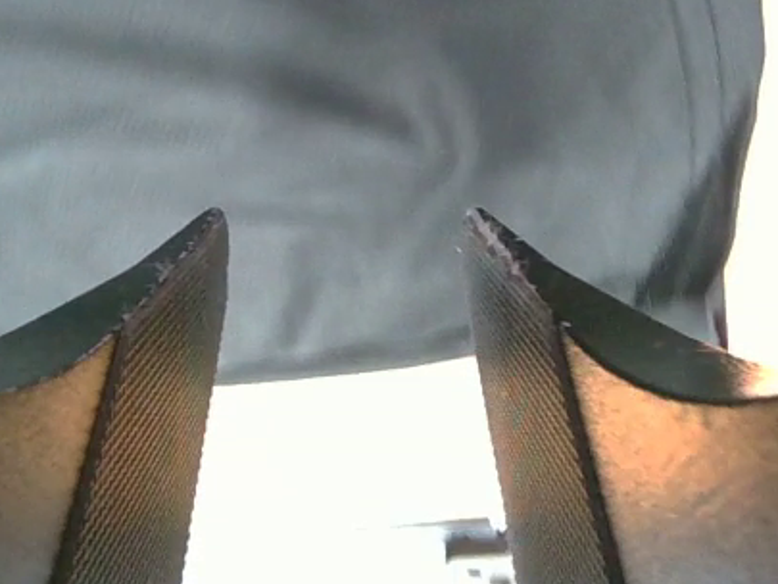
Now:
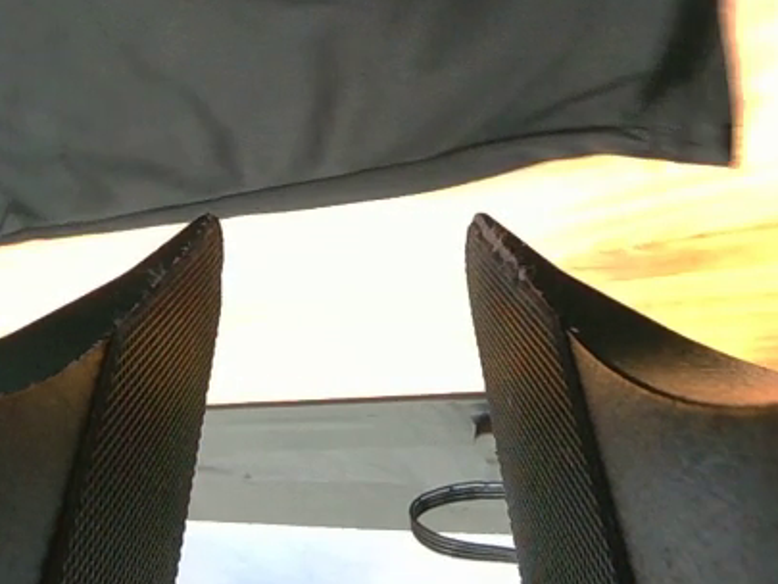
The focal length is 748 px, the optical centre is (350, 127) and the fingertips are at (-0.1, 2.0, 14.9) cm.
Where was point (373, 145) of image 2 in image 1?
[353, 330]
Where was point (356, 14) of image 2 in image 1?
[338, 231]
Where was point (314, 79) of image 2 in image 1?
[291, 277]
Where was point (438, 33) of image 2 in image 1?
[421, 252]
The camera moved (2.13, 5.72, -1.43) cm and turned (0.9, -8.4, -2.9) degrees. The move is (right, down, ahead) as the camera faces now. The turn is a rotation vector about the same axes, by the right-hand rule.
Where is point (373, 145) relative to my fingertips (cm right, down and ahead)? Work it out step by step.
In image 1: (353, 330)
Lens distortion: small
Corrected for the turn = (353, 330) rotated by (-0.9, 8.4, 2.9) degrees = (453, 348)
Parallax in y = 348 - 145 = 203 px
Pixels from centre = 348 - 127 = 221 px
Depth = (focal length * move down - pixels from centre * move ahead) / parallax = (748 * 5.72 - 221 * (-1.43)) / 203 = (4278.56 - (-316.03)) / 203 = 4594.59 / 203 = 22.6 cm
Right of the camera = (x - centre x) * depth / focal length = (373 - 350) * 22.6 / 748 = 0.7 cm
Down from the camera = (y - centre y) * depth / focal length = (145 - 127) * 22.6 / 748 = 0.5 cm
Offset = (right, down, depth) - fingertips = (0.7, 0.5, 22.6) - (-0.1, 2.0, 14.9) = (0.8, -1.5, 7.7) cm
Is that point where the fingertips would close? no
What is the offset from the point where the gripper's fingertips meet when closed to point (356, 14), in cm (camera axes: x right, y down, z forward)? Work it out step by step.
In image 1: (338, 231)
Lens distortion: small
Corrected for the turn = (338, 231) rotated by (-0.9, 8.4, 2.9) degrees = (443, 246)
Parallax in y = 246 - 14 = 232 px
Pixels from centre = 246 - 127 = 119 px
Depth = (focal length * move down - pixels from centre * move ahead) / parallax = (748 * 5.72 - 119 * (-1.43)) / 232 = (4278.56 - (-170.17)) / 232 = 4448.73 / 232 = 19.2 cm
Right of the camera = (x - centre x) * depth / focal length = (356 - 350) * 19.2 / 748 = 0.2 cm
Down from the camera = (y - centre y) * depth / focal length = (14 - 127) * 19.2 / 748 = -2.9 cm
Offset = (right, down, depth) - fingertips = (0.2, -2.9, 19.2) - (-0.1, 2.0, 14.9) = (0.3, -4.9, 4.3) cm
Is that point where the fingertips would close? no
